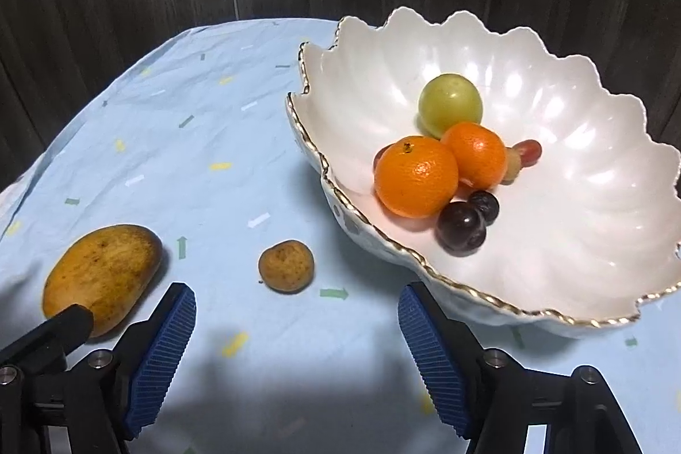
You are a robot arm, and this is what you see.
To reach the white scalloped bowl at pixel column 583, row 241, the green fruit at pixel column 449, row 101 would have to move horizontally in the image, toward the right.
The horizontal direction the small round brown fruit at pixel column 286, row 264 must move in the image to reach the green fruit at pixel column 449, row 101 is right.
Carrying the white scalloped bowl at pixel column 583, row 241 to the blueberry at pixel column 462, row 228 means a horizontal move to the left in the frame.
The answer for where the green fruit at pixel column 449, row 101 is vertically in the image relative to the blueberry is up.
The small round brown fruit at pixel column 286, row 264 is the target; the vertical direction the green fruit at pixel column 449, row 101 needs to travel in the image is down.
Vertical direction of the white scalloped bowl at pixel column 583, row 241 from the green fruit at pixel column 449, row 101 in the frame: down
